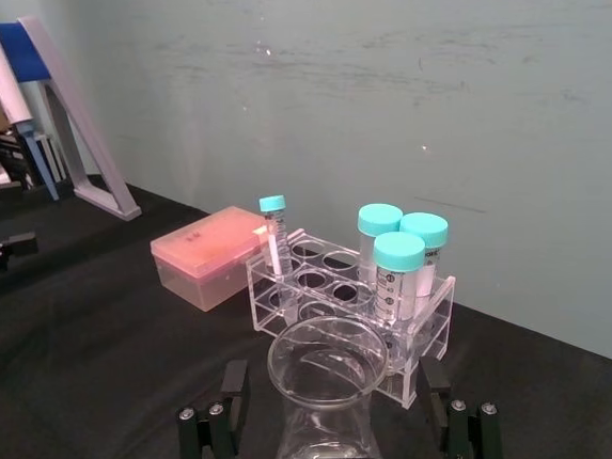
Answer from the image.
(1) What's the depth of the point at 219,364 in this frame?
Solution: About 360 mm
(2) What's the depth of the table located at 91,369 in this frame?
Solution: About 364 mm
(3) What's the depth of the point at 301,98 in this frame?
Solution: About 775 mm
